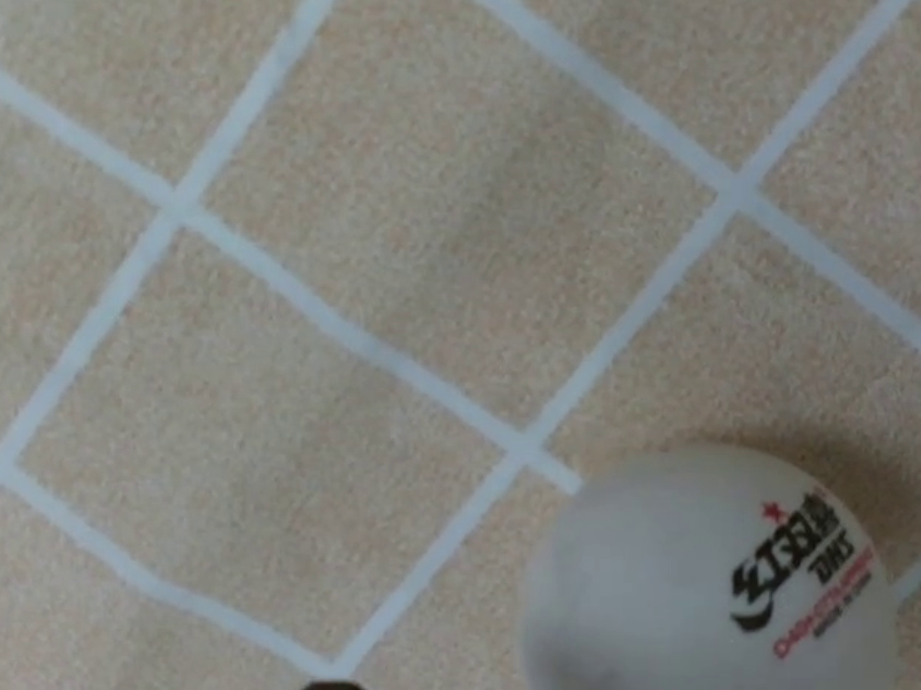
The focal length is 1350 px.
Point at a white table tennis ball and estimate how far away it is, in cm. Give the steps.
Location: (704, 647)
Edge pixels: (521, 634), (893, 634)
Span in pixels = 893 - 521 = 372 px
True span: about 4.0 cm
Depth = focal length * true span / span in pixels = 1350 * 4.0 / 372 = 14.5 cm
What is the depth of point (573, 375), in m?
0.16
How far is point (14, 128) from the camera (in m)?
0.15
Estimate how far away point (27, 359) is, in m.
0.16
